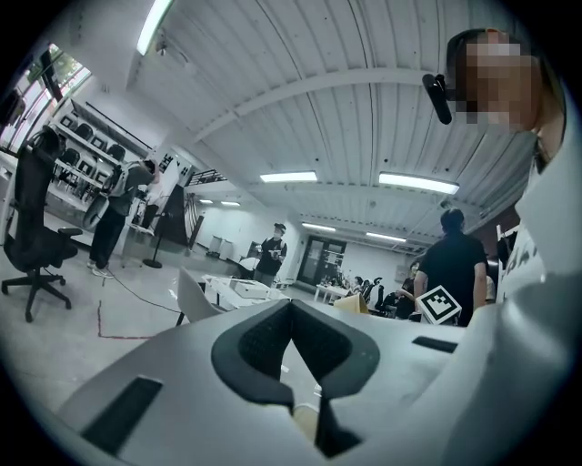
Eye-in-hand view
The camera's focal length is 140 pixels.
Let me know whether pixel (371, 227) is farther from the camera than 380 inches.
no
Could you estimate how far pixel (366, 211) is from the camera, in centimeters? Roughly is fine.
roughly 354 centimeters
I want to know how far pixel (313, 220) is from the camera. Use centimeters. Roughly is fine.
roughly 509 centimeters
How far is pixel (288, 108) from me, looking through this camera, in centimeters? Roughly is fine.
roughly 155 centimeters
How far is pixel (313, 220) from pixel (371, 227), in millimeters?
roughly 2072 millimeters
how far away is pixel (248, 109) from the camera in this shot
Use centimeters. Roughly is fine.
roughly 151 centimeters
